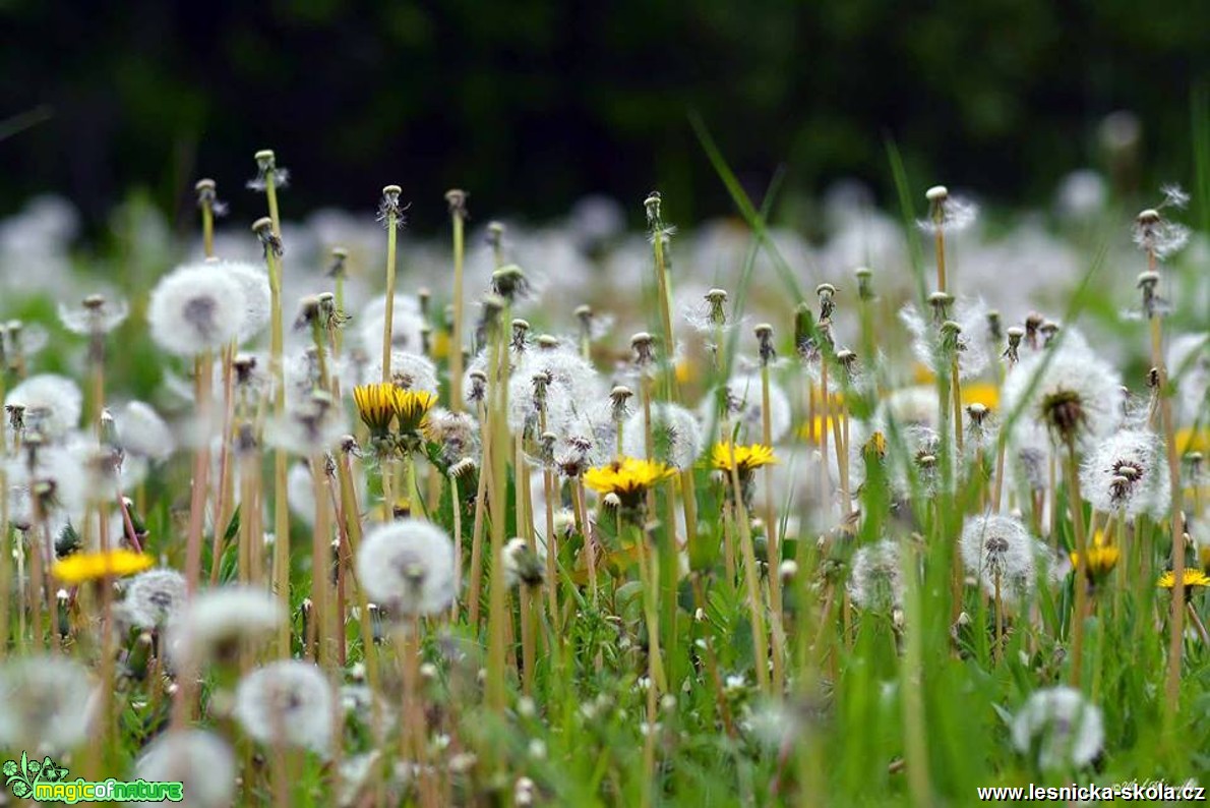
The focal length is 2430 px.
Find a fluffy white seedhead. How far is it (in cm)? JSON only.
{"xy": [1066, 392], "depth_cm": 102.6}
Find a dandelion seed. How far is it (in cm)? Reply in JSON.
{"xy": [287, 706], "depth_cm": 92.4}
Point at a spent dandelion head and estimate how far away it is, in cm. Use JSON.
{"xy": [408, 567], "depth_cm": 96.8}
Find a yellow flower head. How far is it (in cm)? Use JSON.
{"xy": [100, 566], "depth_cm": 101.6}
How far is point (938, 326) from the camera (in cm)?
119.9
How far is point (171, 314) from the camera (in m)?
1.046
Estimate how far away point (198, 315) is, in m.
1.042
